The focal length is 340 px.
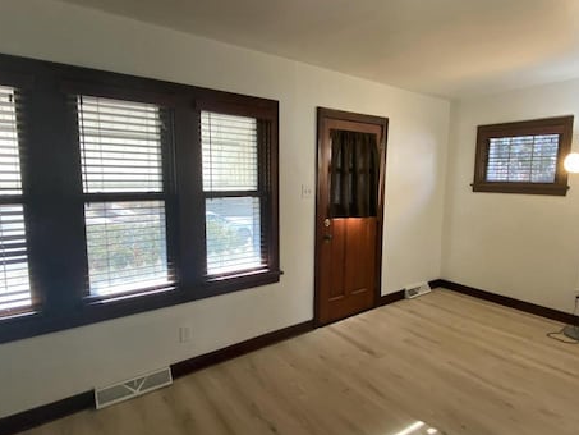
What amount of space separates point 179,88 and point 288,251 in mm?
1635

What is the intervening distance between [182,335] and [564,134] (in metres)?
4.17

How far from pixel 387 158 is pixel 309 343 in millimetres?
2174

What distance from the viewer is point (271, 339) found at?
3188mm

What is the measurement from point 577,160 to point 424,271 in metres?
2.08

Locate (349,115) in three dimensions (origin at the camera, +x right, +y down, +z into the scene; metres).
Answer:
(0.61, -1.03, 3.46)

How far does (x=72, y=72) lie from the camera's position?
6.92 feet

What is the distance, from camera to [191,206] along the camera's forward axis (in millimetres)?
2619

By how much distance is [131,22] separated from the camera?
7.49 feet

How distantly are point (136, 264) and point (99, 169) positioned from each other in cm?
70

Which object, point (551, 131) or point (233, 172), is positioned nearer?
point (233, 172)

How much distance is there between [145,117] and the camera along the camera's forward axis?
7.95ft

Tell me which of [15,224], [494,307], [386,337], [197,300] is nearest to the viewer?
[15,224]

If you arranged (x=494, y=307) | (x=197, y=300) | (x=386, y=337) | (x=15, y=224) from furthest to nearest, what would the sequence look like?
(x=494, y=307)
(x=386, y=337)
(x=197, y=300)
(x=15, y=224)

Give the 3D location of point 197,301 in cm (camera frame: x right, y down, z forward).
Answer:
(-72, 66, 274)

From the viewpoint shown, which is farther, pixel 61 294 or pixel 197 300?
pixel 197 300

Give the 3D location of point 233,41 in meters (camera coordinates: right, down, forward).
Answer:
(-0.42, -1.33, 2.62)

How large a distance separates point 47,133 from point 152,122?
631 millimetres

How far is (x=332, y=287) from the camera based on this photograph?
141 inches

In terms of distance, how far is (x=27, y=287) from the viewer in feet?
6.96

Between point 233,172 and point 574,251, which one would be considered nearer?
point 233,172

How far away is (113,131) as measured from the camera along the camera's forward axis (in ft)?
7.61

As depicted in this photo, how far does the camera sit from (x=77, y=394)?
2297mm
